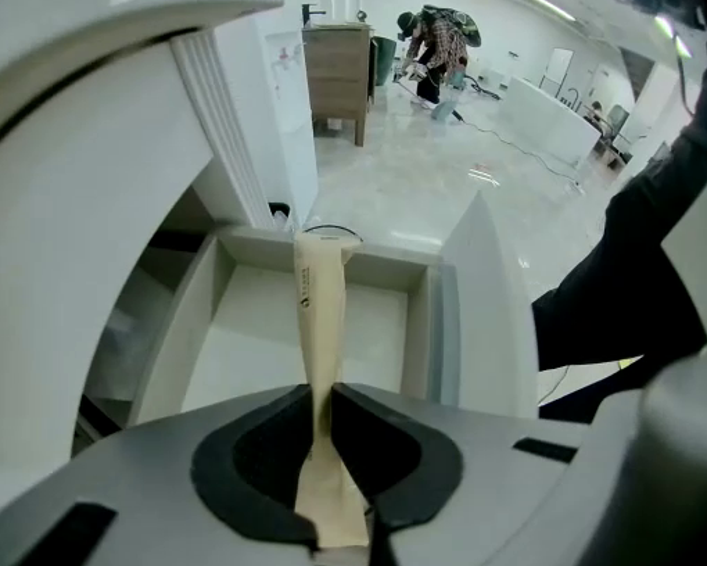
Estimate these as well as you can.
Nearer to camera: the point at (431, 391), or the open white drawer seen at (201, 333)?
The point at (431, 391).
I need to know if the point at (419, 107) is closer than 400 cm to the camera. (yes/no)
Yes.
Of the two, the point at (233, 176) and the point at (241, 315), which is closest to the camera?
The point at (233, 176).
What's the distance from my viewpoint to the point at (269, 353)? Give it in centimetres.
Approximately 19.5 cm.
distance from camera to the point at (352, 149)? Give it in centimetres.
Approximately 135.0 cm.
